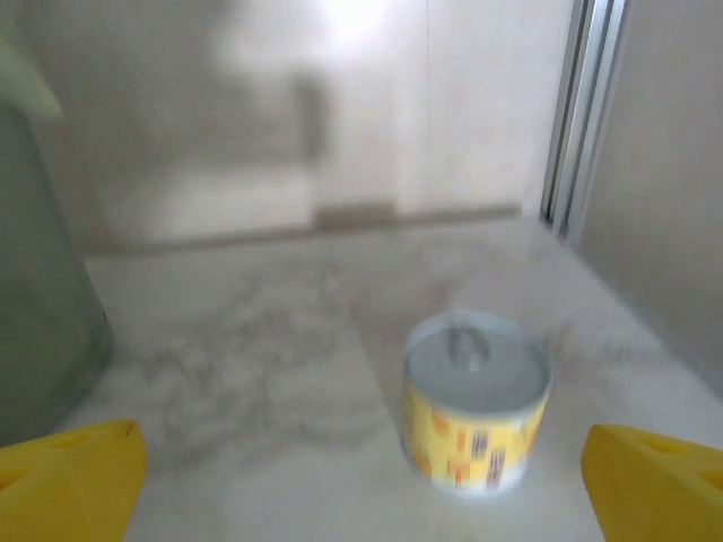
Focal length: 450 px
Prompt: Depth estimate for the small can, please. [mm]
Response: 210 mm

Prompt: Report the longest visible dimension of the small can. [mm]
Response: 99 mm

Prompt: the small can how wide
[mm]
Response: 70 mm

